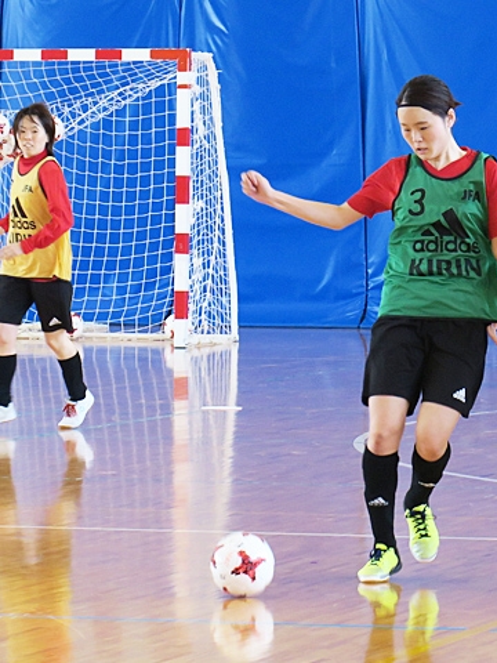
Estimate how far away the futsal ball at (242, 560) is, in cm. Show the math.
Opposite edges: (241, 531), (241, 597)
Real size ~ 18.7 cm
Size in pixels = 597 - 531 = 66 px
Focal length ~ 2890 px
Distance from the camera = focal length * real size / size in pixels = 2890 * 18.7 / 66 = 818.8 cm
